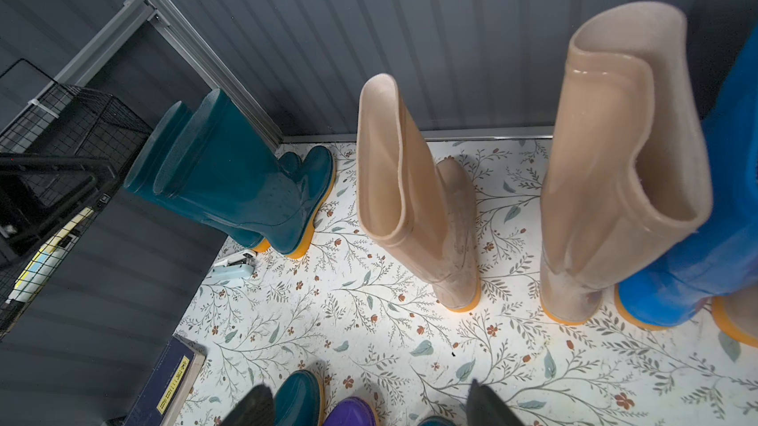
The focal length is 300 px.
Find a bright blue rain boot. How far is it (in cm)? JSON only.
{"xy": [223, 173], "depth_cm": 43.0}
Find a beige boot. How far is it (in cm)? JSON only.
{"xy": [415, 195], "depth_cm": 21.9}
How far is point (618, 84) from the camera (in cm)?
19.3
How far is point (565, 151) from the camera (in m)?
0.248
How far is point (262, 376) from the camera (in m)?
0.509
